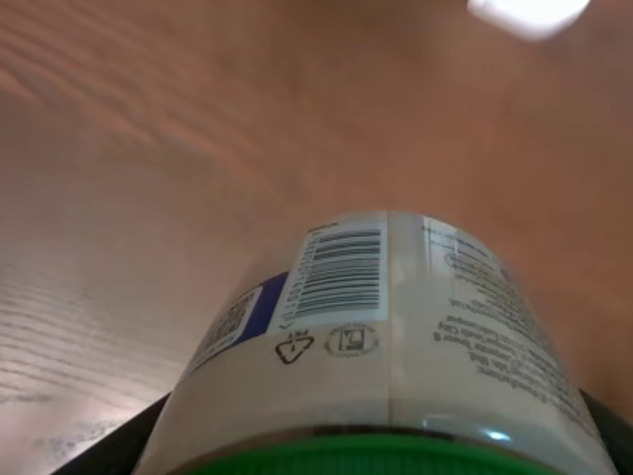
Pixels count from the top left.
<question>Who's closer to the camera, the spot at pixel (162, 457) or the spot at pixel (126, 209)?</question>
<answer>The spot at pixel (162, 457)</answer>
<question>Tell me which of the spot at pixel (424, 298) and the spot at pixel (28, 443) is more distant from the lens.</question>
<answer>The spot at pixel (28, 443)</answer>
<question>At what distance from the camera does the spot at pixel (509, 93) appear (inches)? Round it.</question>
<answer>17 inches</answer>
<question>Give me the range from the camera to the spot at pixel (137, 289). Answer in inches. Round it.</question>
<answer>14 inches</answer>
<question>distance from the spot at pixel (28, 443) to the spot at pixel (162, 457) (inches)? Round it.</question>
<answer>14 inches</answer>
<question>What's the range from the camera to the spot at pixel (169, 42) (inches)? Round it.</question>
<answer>14 inches</answer>
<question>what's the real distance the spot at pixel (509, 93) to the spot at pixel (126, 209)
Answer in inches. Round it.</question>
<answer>13 inches</answer>
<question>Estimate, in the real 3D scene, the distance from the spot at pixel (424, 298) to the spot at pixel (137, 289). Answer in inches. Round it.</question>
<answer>13 inches</answer>
